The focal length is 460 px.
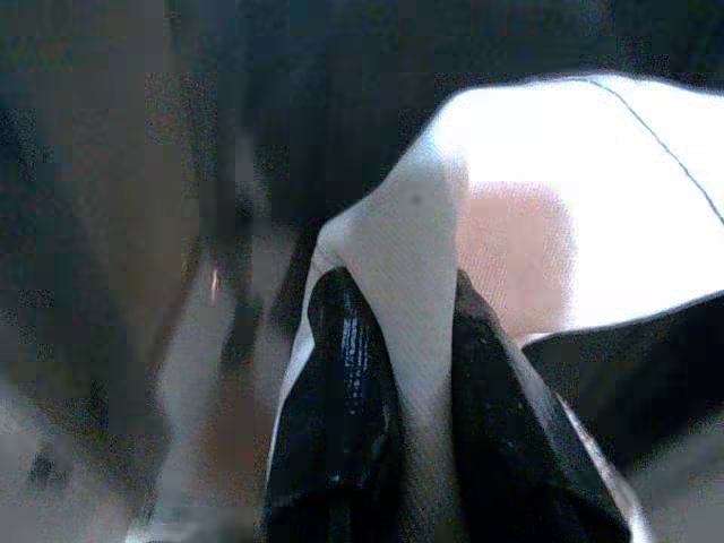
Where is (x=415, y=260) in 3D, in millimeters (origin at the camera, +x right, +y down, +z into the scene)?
(8, -1, 68)

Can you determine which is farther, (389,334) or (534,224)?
(534,224)

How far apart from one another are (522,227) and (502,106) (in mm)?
27

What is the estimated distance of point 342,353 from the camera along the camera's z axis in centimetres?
6.2

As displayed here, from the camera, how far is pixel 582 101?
4.07 inches

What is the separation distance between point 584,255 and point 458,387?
0.223ft

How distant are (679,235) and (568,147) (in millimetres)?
36

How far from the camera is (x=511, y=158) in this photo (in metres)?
0.100

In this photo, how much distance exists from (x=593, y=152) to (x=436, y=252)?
6.1 centimetres

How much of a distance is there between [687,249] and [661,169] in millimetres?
21

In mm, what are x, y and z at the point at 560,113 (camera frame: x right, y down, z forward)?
(44, -35, 102)

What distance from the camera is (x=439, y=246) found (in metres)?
0.070

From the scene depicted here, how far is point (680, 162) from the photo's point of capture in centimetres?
10.6

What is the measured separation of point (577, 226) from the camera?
0.360 ft

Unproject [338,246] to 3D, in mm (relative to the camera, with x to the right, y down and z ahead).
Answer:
(-4, -4, 80)

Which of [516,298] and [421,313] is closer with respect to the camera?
[421,313]

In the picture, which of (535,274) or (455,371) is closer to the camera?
(455,371)

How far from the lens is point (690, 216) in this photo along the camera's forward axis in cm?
10.9

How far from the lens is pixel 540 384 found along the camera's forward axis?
6.3cm

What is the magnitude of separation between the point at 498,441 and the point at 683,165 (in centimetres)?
9.0

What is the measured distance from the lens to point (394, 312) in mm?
66
